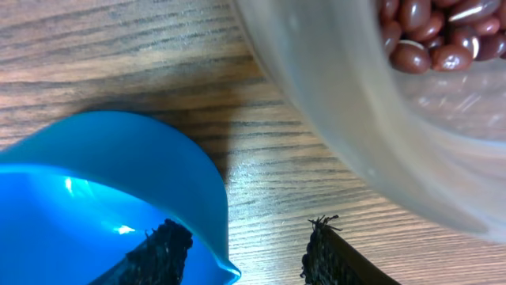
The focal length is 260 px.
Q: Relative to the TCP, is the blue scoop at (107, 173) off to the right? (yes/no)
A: No
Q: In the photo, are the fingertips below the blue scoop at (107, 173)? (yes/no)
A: Yes
